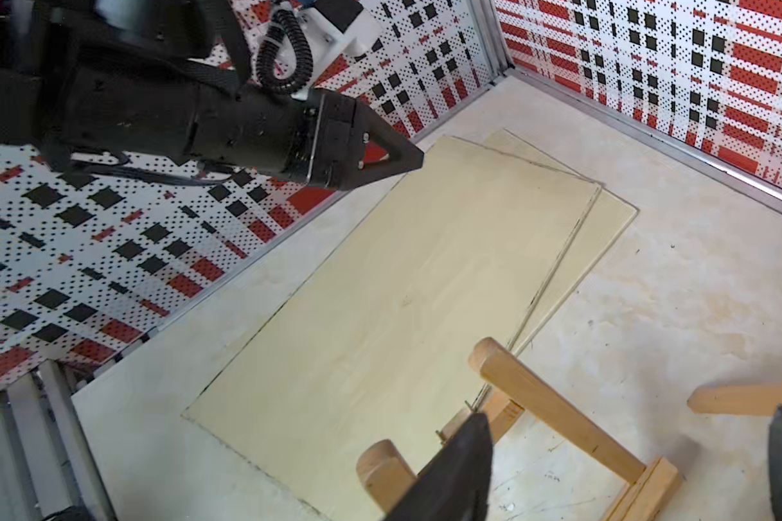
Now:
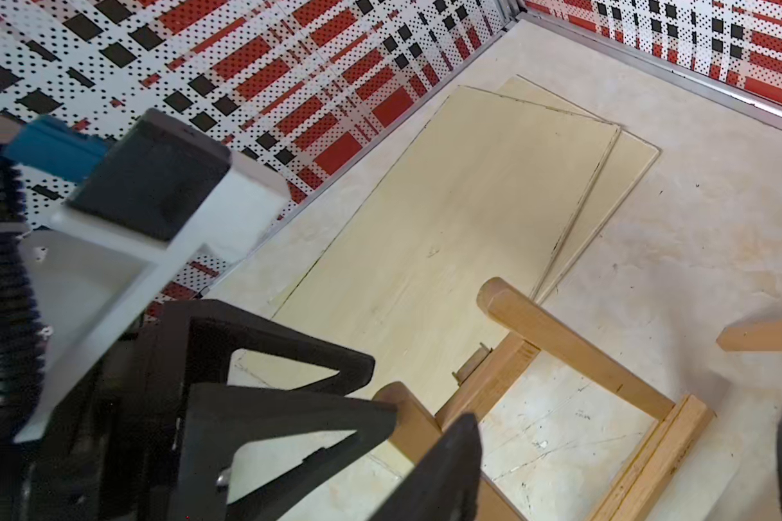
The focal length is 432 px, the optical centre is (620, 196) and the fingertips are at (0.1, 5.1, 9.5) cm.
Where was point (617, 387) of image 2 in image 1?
[593, 446]
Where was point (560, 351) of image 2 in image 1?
[539, 409]
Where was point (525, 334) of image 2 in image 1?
[512, 394]
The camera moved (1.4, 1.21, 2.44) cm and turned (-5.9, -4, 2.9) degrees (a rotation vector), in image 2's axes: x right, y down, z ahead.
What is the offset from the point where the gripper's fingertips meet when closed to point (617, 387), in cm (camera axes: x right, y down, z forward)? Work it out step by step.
Match in image 1: (593, 446)
Lens distortion: small
With the camera's turn undone = (593, 446) rotated by (5.9, 4, -2.9) degrees = (635, 390)
Shift in x = 635 - 617 = 18 px
Pixels from centre = 635 - 620 = 15 px
Depth = (focal length * move right - pixels from centre * move ahead) / shift = (432 * 1.4 - 15 * 2.44) / 18 = (604.8 - 36.6) / 18 = 568.2 / 18 = 31.6 cm
Right of the camera ~ -0.3 cm
Down from the camera ~ 13.0 cm
From the fingertips = (right, down, depth) - fingertips = (-0.3, 13.0, 31.6) - (0.1, 5.1, 9.5) = (-0.4, 7.9, 22.1) cm
Would the fingertips close on that exact spot? no
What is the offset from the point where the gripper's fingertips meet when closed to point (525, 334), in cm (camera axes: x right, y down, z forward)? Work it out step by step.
Match in image 1: (512, 394)
Lens distortion: small
With the camera's turn undone = (512, 394) rotated by (5.9, 4, -2.9) degrees = (556, 344)
Shift in x = 556 - 525 = 31 px
Pixels from centre = 556 - 620 = -64 px
Depth = (focal length * move right - pixels from centre * move ahead) / shift = (432 * 1.4 - (-64) * 2.44) / 31 = (604.8 - (-156.16)) / 31 = 760.96 / 31 = 24.5 cm
Right of the camera ~ -5.4 cm
Down from the camera ~ 7.3 cm
From the fingertips = (right, down, depth) - fingertips = (-5.4, 7.3, 24.5) - (0.1, 5.1, 9.5) = (-5.5, 2.2, 15.0) cm
Would the fingertips close on that exact spot? no
